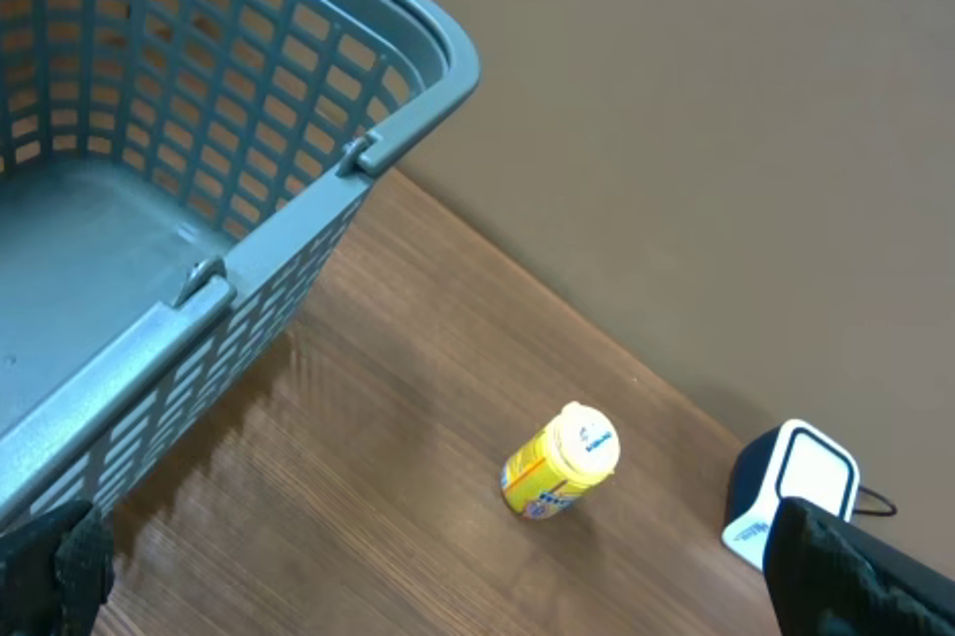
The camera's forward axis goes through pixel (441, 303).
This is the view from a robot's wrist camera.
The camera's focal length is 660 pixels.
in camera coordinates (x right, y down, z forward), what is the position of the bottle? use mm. (88, 119, 476)
